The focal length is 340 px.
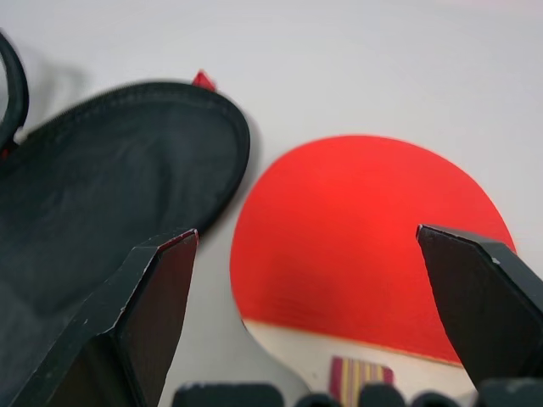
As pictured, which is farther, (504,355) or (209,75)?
(209,75)

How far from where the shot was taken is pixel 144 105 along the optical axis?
0.275 meters

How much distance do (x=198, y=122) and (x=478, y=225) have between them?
0.652ft

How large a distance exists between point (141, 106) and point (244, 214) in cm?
15.1

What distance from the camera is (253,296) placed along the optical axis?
16.2 cm

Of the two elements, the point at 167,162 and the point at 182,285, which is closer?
the point at 182,285

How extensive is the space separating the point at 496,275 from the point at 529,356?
0.62 inches

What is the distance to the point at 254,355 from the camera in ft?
0.542

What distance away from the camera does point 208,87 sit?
0.905ft

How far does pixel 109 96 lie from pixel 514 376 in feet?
1.017

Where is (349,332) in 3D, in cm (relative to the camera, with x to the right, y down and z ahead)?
(3.7, 5.8, 15.0)

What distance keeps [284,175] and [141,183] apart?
101 mm

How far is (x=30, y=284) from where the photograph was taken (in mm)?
193

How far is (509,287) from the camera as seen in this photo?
0.212 ft

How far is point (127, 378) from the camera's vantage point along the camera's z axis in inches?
2.38

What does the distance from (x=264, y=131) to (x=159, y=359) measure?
218mm

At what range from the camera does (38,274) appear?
0.196m

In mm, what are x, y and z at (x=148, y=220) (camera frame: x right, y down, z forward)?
(-75, 10, 211)

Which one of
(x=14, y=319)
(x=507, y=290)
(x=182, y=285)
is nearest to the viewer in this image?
(x=507, y=290)

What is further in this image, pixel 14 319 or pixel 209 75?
pixel 209 75

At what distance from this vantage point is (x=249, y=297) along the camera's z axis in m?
0.162

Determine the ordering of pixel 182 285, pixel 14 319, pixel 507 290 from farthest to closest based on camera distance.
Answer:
pixel 14 319 → pixel 182 285 → pixel 507 290

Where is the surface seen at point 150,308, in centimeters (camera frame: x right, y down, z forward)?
(-2.3, 2.1, 6.7)
